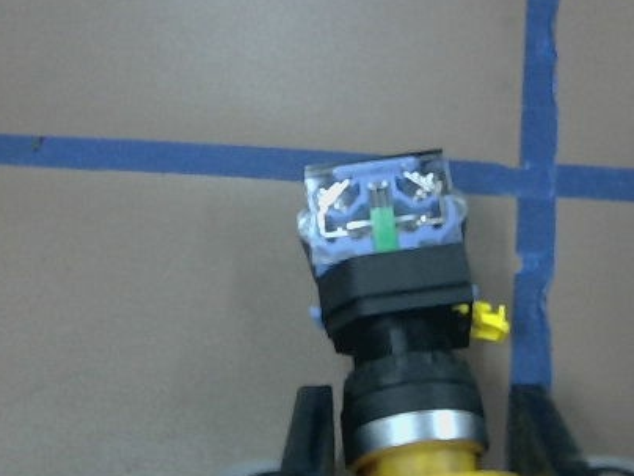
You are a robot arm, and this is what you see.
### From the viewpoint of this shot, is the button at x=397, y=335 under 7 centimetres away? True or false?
false

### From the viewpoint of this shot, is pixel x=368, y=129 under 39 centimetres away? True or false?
true

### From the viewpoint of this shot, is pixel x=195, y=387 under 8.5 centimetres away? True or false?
false

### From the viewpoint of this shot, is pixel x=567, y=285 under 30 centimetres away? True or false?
true

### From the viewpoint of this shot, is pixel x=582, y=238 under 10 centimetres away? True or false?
false

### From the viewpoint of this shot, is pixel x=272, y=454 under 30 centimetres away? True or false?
true

